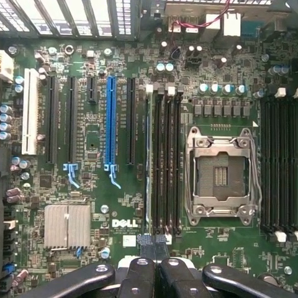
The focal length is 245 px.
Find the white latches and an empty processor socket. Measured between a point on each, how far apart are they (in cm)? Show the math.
White latches: pixel (171, 90), depth ~ 24.3 cm
Empty processor socket: pixel (221, 177), depth ~ 25.9 cm
Gap in the image plane ~ 10.5 cm
Depth gap = 25.9 - 24.3 = 1.6 cm
Total distance = sqrt(gap in the image plane**2 + depth gap**2) = sqrt(10.5**2 + 1.6**2) = 10.6 cm
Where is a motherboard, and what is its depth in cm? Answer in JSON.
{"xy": [97, 217], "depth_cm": 25.6}
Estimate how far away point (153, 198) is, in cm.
25.6
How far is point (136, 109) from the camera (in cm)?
26.1
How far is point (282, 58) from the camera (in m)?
0.270
